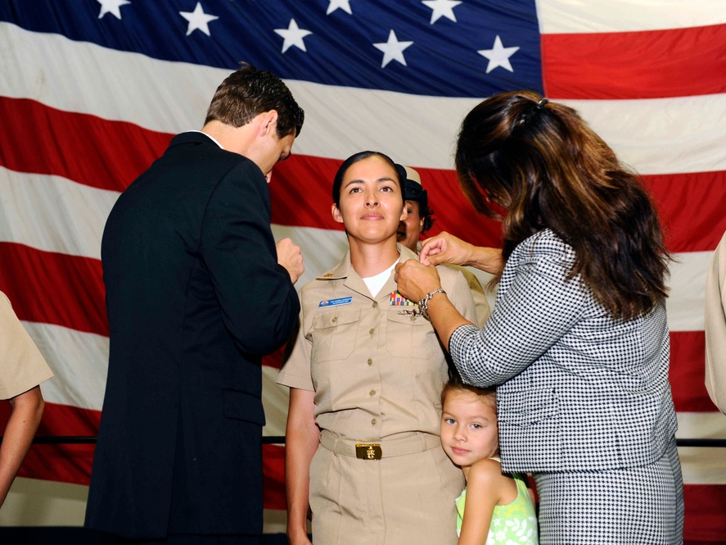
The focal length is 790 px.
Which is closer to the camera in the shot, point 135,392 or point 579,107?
point 135,392

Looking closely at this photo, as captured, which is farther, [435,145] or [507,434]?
[435,145]

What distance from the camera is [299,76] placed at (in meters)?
3.84

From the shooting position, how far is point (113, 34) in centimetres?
385

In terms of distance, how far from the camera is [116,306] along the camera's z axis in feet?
5.22

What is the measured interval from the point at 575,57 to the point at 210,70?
1.76 m

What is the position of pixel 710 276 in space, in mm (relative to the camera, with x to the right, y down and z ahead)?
(772, 9, 1760)

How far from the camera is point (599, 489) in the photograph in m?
1.41

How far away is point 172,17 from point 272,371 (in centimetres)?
179

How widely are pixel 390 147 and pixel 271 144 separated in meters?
1.98

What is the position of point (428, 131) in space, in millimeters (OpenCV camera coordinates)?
(316, -679, 3817)

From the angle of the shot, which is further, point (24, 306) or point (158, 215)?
point (24, 306)

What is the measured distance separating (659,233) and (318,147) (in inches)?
98.0

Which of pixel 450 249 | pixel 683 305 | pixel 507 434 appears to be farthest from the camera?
pixel 683 305

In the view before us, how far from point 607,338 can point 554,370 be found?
11 cm

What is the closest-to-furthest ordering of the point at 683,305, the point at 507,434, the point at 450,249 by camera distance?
the point at 507,434 → the point at 450,249 → the point at 683,305

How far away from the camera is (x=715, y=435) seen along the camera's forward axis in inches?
140

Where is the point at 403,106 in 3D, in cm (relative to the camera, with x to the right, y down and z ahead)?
(20, -80, 384)

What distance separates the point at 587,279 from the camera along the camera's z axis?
141cm

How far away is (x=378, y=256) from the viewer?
2.13 m

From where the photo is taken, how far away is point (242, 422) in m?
1.62

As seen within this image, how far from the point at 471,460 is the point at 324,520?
0.38 m

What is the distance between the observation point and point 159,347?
5.05 feet
